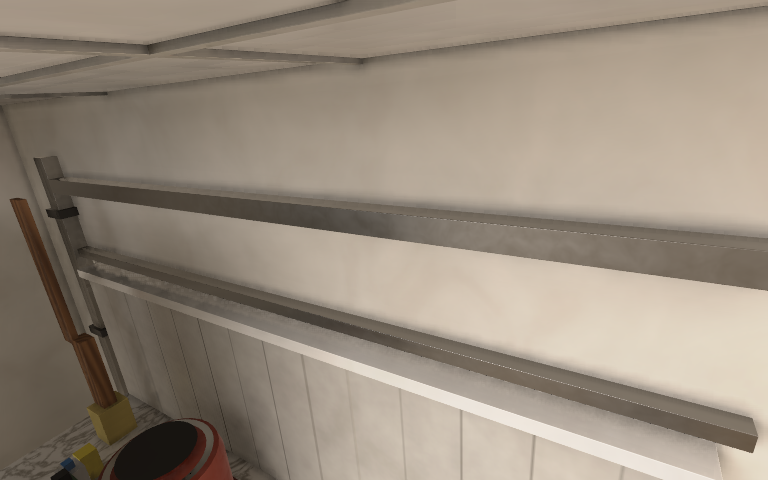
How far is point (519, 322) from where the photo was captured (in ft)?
3.742

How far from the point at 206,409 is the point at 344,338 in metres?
1.203

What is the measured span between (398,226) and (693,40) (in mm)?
750

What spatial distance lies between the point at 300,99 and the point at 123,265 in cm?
157.6

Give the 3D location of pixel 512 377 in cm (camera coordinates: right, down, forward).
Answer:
(36.5, 39.1, 114.2)

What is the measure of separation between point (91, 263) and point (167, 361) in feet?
2.811

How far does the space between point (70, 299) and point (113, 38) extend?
121.35 inches

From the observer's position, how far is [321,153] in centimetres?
130.8

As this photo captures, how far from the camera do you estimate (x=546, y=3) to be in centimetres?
53.8

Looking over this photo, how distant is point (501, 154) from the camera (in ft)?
3.324

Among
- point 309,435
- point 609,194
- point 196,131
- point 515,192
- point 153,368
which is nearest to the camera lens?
point 609,194

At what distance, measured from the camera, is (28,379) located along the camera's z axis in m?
2.740

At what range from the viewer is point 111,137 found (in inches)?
76.09

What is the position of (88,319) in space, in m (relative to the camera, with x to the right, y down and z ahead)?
(-2.131, 0.573, 2.895)

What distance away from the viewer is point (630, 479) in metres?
1.036

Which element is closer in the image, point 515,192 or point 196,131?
point 515,192

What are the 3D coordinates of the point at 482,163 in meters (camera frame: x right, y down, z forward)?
(0.257, -0.199, 1.046)

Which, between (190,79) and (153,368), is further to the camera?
(153,368)

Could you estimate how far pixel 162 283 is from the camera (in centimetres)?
210.7

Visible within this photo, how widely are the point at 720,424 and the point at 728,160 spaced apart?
59.0 cm

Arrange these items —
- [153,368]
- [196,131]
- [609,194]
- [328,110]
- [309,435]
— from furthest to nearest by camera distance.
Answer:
[153,368], [309,435], [196,131], [328,110], [609,194]

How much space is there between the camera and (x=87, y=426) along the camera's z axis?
2.470m

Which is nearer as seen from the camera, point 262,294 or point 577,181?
point 577,181
